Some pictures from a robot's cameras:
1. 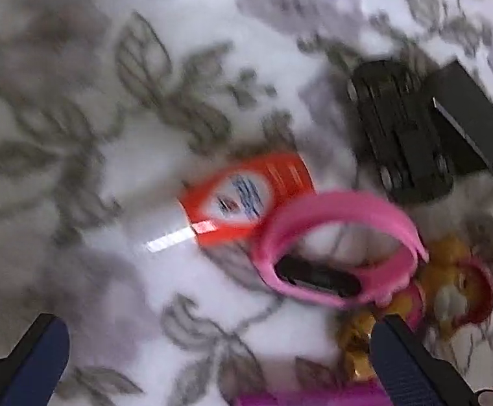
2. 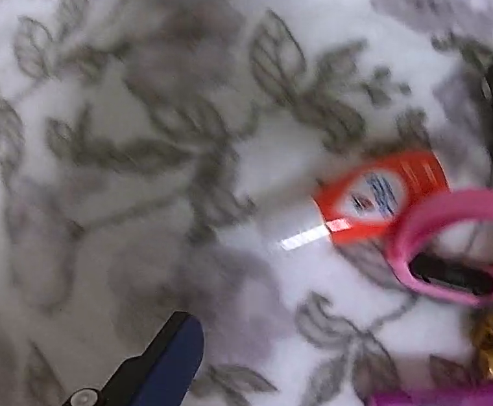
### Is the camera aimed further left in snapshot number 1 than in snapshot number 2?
No

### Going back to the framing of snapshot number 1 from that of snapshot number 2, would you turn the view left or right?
Right

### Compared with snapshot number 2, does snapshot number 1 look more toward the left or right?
Right

